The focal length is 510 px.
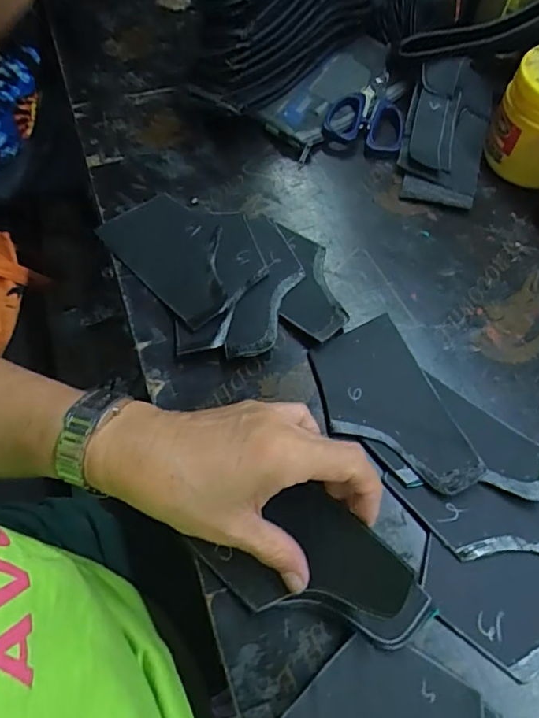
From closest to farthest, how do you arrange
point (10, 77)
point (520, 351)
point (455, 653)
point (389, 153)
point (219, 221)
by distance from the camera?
point (455, 653), point (520, 351), point (219, 221), point (389, 153), point (10, 77)

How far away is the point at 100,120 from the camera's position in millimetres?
537

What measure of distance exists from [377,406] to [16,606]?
240 millimetres

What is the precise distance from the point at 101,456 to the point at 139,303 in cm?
17.3

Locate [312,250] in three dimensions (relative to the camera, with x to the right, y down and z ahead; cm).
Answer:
(3.7, -9.5, 44.0)

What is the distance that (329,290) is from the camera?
41.5 cm

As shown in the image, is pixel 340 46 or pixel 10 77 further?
pixel 10 77

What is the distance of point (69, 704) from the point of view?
23.4cm

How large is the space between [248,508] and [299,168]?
0.34m

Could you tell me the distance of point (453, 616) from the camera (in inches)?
12.22

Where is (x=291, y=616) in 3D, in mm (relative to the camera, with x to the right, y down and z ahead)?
(14, 150, 312)

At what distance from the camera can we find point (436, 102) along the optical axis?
493 mm

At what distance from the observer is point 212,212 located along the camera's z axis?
1.485 ft

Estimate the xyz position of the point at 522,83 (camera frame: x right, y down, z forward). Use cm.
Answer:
(21.4, -23.3, 41.2)

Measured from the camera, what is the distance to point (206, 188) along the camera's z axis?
0.48m

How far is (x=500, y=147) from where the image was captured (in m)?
0.46

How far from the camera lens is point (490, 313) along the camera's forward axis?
410 mm

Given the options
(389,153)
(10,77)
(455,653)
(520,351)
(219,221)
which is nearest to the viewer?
(455,653)

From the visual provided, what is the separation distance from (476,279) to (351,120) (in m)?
0.21

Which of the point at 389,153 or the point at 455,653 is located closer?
the point at 455,653

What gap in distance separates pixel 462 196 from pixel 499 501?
0.28m

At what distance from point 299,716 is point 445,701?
7.8cm

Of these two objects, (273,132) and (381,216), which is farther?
(273,132)
